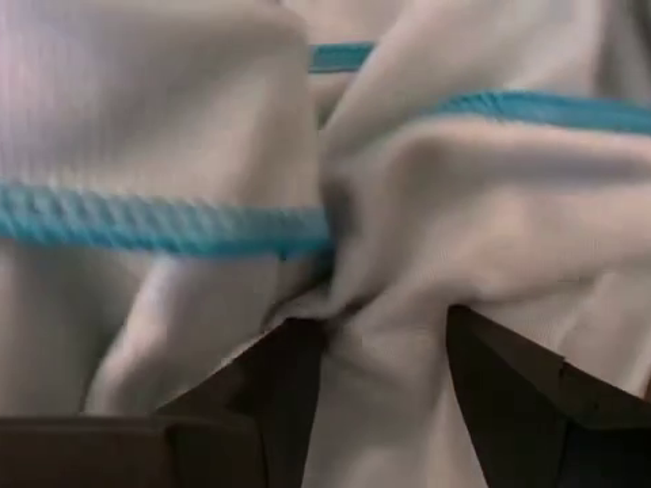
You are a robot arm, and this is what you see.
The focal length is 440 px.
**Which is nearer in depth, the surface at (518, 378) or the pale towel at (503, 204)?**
surface at (518, 378)

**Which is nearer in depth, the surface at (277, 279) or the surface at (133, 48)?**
surface at (133, 48)

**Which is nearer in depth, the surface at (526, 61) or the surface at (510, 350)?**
surface at (510, 350)

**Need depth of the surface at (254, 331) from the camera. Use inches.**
4.0

